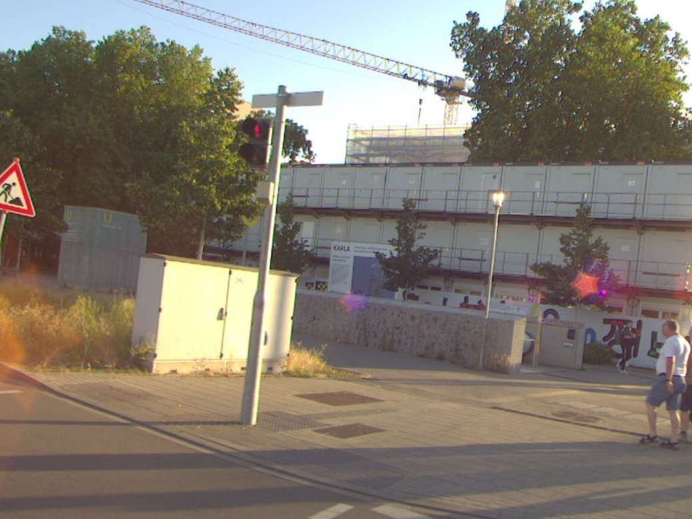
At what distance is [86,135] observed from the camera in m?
65.6

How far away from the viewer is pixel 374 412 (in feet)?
30.7

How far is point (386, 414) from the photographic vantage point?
9.36 m

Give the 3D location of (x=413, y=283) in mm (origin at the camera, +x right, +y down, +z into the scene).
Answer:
(3272, 1103, 31437)

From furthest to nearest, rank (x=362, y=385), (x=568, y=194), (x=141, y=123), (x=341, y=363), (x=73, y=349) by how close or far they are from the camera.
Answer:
(x=141, y=123) → (x=568, y=194) → (x=341, y=363) → (x=362, y=385) → (x=73, y=349)

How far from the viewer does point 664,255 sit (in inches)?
1070

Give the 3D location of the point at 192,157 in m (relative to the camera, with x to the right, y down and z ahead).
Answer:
(-3.22, -2.09, 15.12)

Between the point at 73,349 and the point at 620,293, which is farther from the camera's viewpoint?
the point at 620,293

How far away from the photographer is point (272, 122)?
7.68 m

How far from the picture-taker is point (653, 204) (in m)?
27.7

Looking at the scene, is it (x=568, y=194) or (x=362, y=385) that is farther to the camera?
(x=568, y=194)

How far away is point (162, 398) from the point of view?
8753 mm

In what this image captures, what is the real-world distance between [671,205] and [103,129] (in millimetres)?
57690

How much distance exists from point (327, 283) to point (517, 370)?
2121 cm

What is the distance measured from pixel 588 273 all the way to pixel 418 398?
16.4m

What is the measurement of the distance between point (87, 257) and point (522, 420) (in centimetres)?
3109

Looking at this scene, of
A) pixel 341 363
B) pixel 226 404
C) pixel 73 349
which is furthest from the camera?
pixel 341 363

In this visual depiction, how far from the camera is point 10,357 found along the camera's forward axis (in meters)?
10.6

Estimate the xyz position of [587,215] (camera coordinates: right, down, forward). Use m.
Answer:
(9.92, -1.81, 26.21)

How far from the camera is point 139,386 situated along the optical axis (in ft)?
31.0

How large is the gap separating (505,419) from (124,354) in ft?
19.0

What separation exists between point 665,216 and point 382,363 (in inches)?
662

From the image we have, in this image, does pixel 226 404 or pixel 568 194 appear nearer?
pixel 226 404
